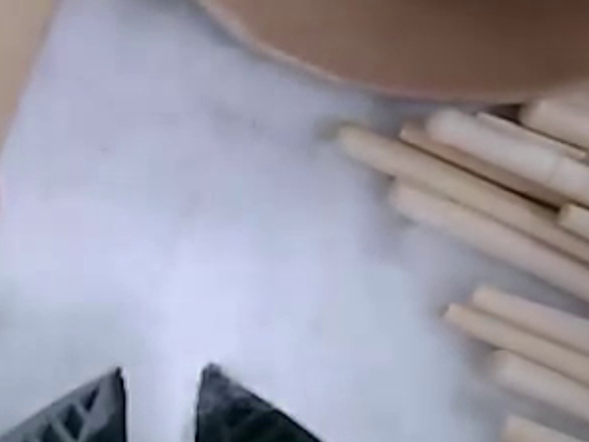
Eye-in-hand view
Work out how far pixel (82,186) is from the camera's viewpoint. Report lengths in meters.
Approx. 0.140 m
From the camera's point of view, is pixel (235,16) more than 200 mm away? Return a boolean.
False
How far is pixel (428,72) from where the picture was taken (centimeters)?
Approx. 14.0 cm
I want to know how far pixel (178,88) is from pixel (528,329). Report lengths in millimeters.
Approx. 67 mm
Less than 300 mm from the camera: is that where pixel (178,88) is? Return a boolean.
True
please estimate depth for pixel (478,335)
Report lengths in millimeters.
Approx. 143 mm
